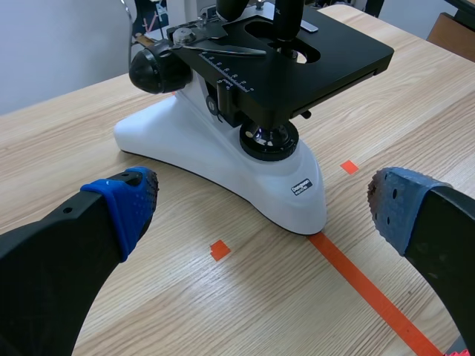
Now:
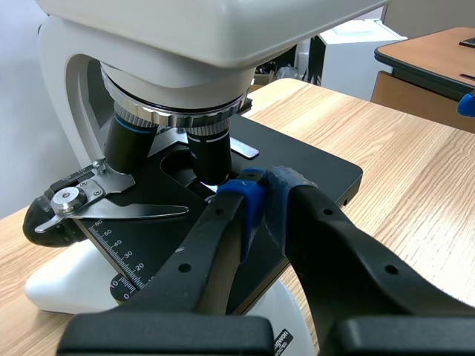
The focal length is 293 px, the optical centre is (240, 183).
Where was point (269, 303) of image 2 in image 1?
[299, 159]
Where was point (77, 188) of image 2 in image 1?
[190, 29]
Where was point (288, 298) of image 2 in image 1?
[313, 159]
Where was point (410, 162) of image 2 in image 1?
[442, 96]
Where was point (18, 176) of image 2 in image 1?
[71, 72]
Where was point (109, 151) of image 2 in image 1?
[218, 2]
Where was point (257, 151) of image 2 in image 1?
[316, 28]
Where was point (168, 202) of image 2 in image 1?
[251, 49]
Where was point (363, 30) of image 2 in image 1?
out of view
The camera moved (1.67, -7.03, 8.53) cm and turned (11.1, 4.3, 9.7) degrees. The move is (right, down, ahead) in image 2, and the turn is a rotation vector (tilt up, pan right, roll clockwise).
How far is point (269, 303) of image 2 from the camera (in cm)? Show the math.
In image 1: (299, 159)
Lens distortion: small
Without the rotation = (299, 159) rotated by (-11.1, -4.3, -9.7) degrees = (276, 208)
Disparity in y = 208 - 303 = -95 px
Pixels from centre = 208 - 183 = 25 px
Depth = (focal length · move down - pixels from centre · move ahead) / disparity = (293 · (-7.03) - 25 · 8.53) / (-95) = (-2059.79 - 213.25) / (-95) = -2273.04 / (-95) = 23.9 cm
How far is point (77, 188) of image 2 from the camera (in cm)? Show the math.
In image 1: (190, 29)
Lens distortion: small
Without the rotation = (190, 29) rotated by (-11.1, -4.3, -9.7) degrees = (152, 105)
Disparity in y = 105 - 188 = -83 px
Pixels from centre = 105 - 183 = -78 px
Depth = (focal length · move down - pixels from centre · move ahead) / disparity = (293 · (-7.03) - (-78) · 8.53) / (-83) = (-2059.79 - (-665.34)) / (-83) = -1394.45 / (-83) = 16.8 cm
